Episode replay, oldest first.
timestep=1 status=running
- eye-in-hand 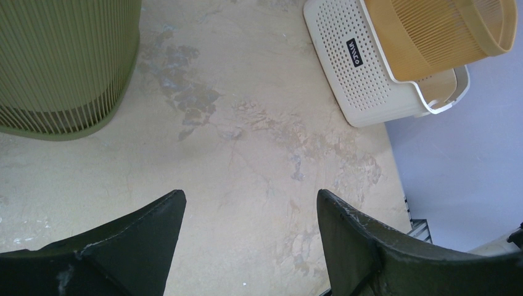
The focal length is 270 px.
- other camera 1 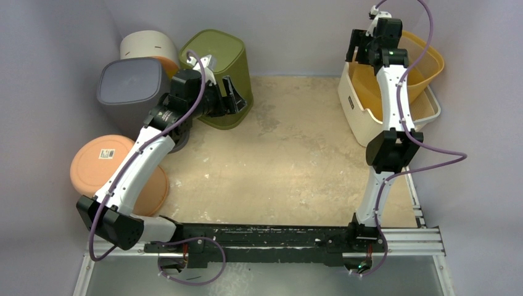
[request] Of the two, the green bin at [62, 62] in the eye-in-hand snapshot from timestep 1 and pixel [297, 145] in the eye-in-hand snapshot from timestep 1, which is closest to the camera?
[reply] Weighing the green bin at [62, 62] in the eye-in-hand snapshot from timestep 1 against pixel [297, 145] in the eye-in-hand snapshot from timestep 1 for camera distance, the nearer is the green bin at [62, 62] in the eye-in-hand snapshot from timestep 1.
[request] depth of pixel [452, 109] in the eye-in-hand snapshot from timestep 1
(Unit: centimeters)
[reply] Relative to the camera, pixel [452, 109] in the eye-in-hand snapshot from timestep 1 sits at a depth of 66.8 cm.
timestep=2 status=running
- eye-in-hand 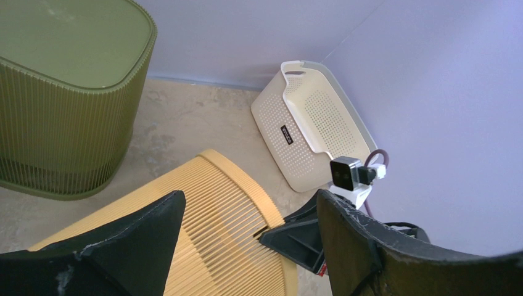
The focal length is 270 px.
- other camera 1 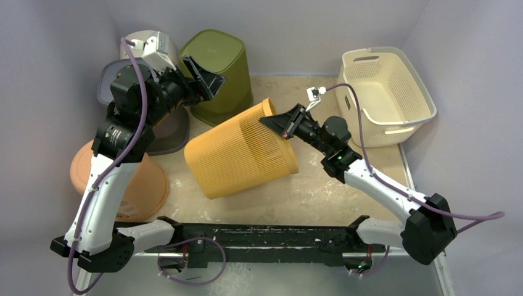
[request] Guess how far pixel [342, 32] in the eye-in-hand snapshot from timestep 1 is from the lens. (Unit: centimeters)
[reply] The range from the camera to pixel [342, 32] in the eye-in-hand snapshot from timestep 1 is 55.8 cm.
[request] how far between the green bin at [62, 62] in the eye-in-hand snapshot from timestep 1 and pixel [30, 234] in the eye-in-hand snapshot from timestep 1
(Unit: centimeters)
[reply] The real-world distance between the green bin at [62, 62] in the eye-in-hand snapshot from timestep 1 and pixel [30, 234] in the eye-in-hand snapshot from timestep 1 is approximately 25.1 cm.
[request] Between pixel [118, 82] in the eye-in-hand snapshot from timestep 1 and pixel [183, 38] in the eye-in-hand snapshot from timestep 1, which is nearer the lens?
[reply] Of pixel [183, 38] in the eye-in-hand snapshot from timestep 1 and pixel [118, 82] in the eye-in-hand snapshot from timestep 1, the lower depth value goes to pixel [118, 82] in the eye-in-hand snapshot from timestep 1.
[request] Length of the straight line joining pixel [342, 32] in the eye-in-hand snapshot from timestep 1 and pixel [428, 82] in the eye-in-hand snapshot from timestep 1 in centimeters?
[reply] The distance from pixel [342, 32] in the eye-in-hand snapshot from timestep 1 to pixel [428, 82] in the eye-in-hand snapshot from timestep 1 is 29.3 cm.
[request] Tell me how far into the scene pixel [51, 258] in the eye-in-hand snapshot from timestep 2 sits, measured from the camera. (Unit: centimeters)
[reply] Pixel [51, 258] in the eye-in-hand snapshot from timestep 2 sits 5.4 cm from the camera.
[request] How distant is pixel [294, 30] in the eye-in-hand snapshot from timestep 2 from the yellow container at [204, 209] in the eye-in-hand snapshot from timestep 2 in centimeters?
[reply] The distance separating the yellow container at [204, 209] in the eye-in-hand snapshot from timestep 2 and pixel [294, 30] in the eye-in-hand snapshot from timestep 2 is roughly 65.5 cm.
